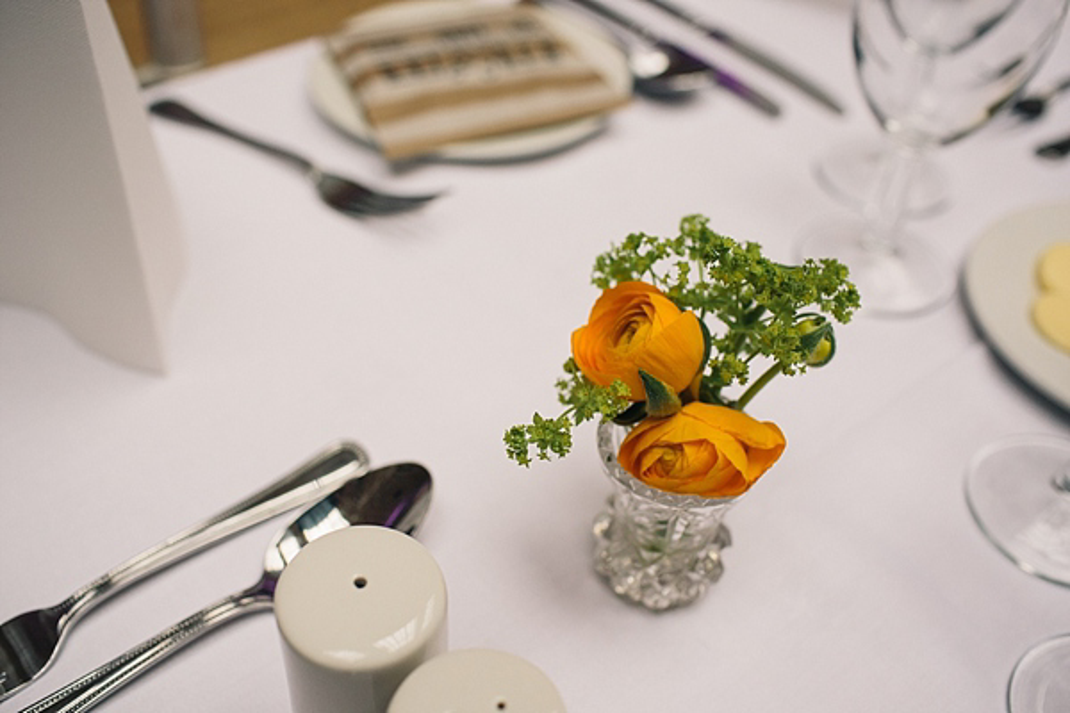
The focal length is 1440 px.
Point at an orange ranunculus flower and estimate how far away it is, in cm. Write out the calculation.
Location: (701, 451)
Edges: (617, 455), (783, 446)
Size in pixels = √((783 - 617)² + (455 - 446)²) = 166 px
Physical size ≈ 5.8 cm
Depth = focal length × physical size / size in pixels = 1440 × 5.8 / 166 = 50.3 cm
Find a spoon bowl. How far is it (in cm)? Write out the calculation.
Location: (667, 70)
Edges: (628, 61), (712, 82)
Size in pixels = √((712 - 628)² + (82 - 61)²) = 87 px
Physical size ≈ 4.8 cm
Depth = focal length × physical size / size in pixels = 1440 × 4.8 / 87 = 79.4 cm
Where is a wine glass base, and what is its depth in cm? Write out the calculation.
Location: (883, 268)
Edges: (806, 234), (949, 298)
Size in pixels = √((949 - 806)² + (298 - 234)²) = 157 px
Physical size ≈ 7.7 cm
Depth = focal length × physical size / size in pixels = 1440 × 7.7 / 157 = 70.6 cm
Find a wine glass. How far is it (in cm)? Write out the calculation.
Location: (865, 170)
Edges: (815, 163), (947, 193)
Size in pixels = √((947 - 815)² + (193 - 163)²) = 135 px
Physical size ≈ 7.2 cm
Depth = focal length × physical size / size in pixels = 1440 × 7.2 / 135 = 76.8 cm
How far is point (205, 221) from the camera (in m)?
0.693
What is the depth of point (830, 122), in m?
0.800
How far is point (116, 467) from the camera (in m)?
0.586
